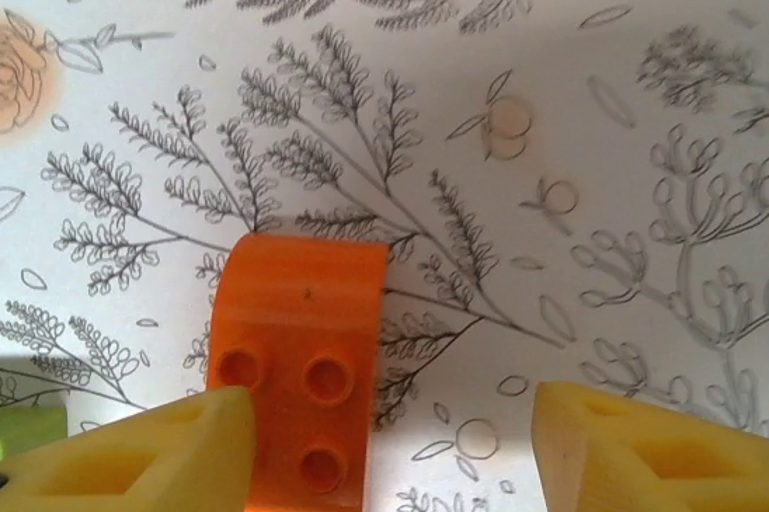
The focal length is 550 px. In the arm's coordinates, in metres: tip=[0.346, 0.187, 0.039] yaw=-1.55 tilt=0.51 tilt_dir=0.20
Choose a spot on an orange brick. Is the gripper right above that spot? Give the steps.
Orange brick: at (299, 371)
Where the gripper would land: (404, 373)
Gap right in the picture: about -0.018 m
Gap up in the picture: about 0.005 m
Picture right, in the arm's axes = (cos(yaw), sin(yaw)) = (cos(-1.55), sin(-1.55)) = (0.021, -1.000)
Picture up, in the arm's axes = (-sin(yaw), cos(yaw)) = (1.000, 0.021)
Move = gap right * picture right + gap up * picture up = -0.018 * (0.021, -1.000) + 0.005 * (1.000, 0.021) = (0.005, 0.018) m
Goal = tip + move = (0.346, 0.187) + (0.005, 0.018) = (0.351, 0.205) m
Distance to move = sqrt(0.005^2 + 0.018^2) = 0.019 m
Lined up (within 0.02 m)? 0.019 < 0.02, so yes
